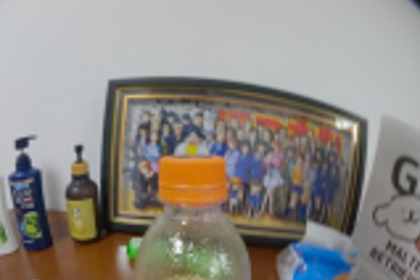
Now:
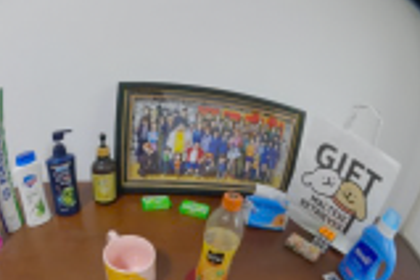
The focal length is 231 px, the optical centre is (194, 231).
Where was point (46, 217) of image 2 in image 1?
[9, 248]
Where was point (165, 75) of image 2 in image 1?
[174, 74]
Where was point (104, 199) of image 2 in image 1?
[81, 235]
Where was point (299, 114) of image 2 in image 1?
[359, 124]
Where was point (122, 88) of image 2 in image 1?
[113, 87]
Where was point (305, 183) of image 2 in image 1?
[377, 222]
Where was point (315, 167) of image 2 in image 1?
[392, 195]
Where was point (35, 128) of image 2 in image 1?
hidden
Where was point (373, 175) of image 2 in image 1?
out of view
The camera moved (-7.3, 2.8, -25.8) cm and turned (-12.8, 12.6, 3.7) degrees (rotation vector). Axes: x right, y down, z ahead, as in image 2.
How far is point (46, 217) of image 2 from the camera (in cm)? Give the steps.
Same point in image 1: (9, 248)
Lens distortion: too large to triangulate
Depth by eye ~ 55.0 cm
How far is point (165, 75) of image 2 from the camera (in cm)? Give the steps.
Same point in image 1: (174, 74)
Lens distortion: too large to triangulate
Depth by eye ~ 60.3 cm
